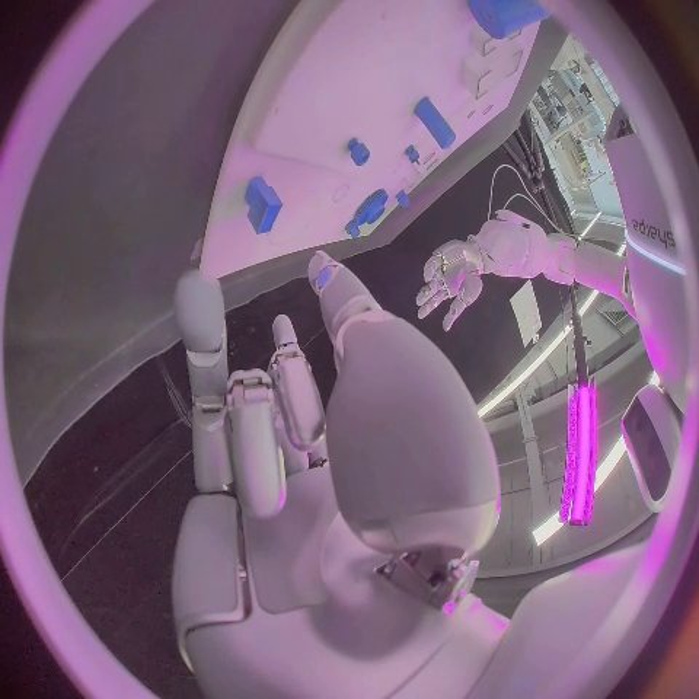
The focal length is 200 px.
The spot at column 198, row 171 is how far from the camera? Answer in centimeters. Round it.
7 centimeters

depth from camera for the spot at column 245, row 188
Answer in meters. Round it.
0.10 meters

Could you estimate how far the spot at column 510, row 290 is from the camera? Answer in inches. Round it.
38 inches

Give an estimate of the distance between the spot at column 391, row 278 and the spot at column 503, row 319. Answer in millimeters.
780 millimeters

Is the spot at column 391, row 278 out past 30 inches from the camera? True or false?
true

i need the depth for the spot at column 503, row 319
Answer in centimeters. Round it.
102 centimeters

